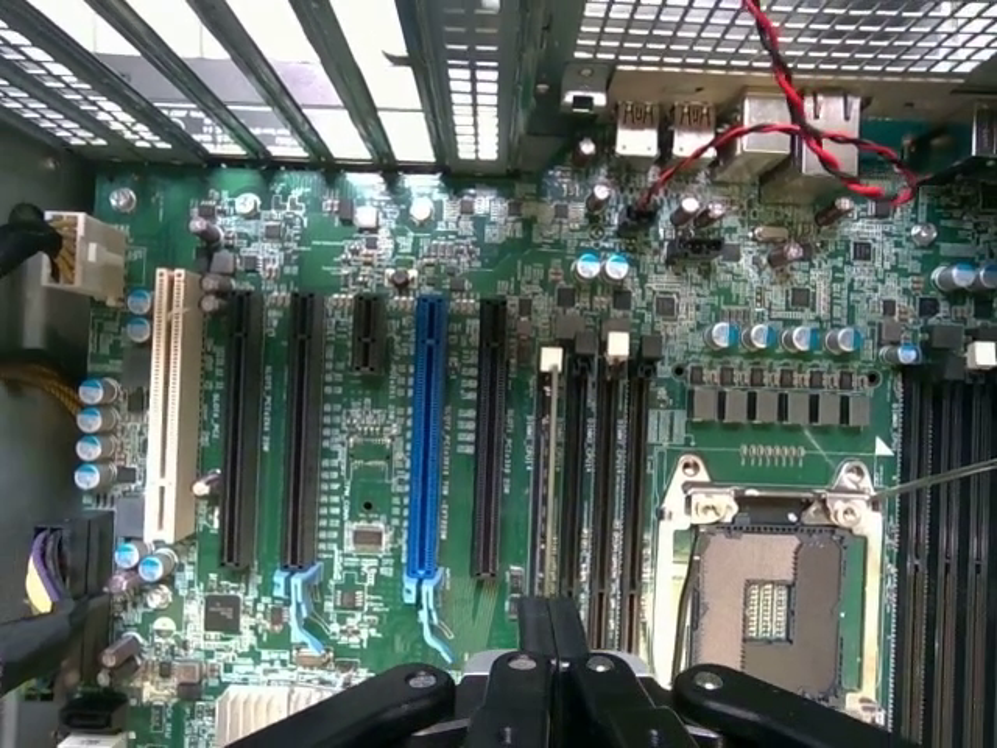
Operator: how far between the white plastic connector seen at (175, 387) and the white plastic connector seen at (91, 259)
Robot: 4.6 centimeters
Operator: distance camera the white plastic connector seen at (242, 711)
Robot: It's about 19.8 centimeters away.
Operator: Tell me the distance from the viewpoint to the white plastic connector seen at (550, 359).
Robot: Maybe 18.6 centimeters.
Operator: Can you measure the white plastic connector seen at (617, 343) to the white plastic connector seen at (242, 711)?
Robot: Close to 16.9 centimeters.
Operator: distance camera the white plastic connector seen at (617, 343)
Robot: About 18.7 centimeters from the camera.
